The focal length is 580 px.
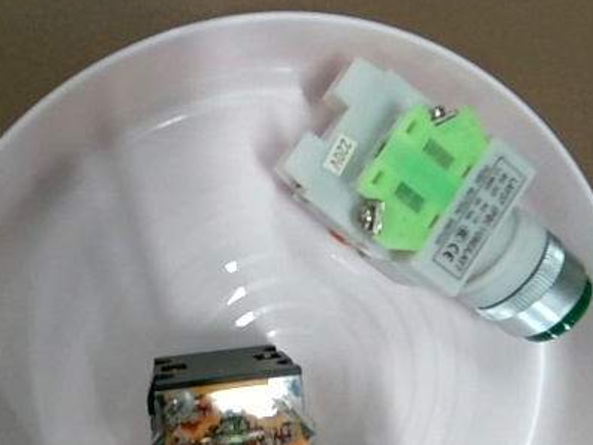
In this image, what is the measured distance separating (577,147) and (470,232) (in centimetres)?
6.6

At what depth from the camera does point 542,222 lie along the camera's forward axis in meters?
0.160

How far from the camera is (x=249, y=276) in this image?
149 mm

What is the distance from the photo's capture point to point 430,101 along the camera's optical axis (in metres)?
0.151

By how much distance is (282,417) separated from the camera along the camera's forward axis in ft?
0.410

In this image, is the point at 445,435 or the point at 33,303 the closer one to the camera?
the point at 33,303

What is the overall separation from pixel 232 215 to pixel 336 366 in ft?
0.163

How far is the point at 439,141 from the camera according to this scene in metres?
0.134

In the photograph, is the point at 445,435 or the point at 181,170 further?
the point at 445,435

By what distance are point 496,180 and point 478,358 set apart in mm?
57

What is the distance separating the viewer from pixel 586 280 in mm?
147

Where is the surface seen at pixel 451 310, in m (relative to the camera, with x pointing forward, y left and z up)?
(0.164, -0.043, -0.025)

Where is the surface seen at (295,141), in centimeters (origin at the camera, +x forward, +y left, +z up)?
(13.6, 0.0, 1.8)

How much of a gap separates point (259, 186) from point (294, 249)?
19mm

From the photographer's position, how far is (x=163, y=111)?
13.9 cm

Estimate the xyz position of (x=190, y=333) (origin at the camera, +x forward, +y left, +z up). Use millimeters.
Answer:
(146, 27, -28)

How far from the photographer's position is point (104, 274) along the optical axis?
0.139m

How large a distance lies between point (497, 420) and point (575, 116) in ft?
0.302

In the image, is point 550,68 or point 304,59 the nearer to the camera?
point 304,59

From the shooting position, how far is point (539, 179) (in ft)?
0.515

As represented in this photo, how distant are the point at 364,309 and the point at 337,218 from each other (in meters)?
0.034
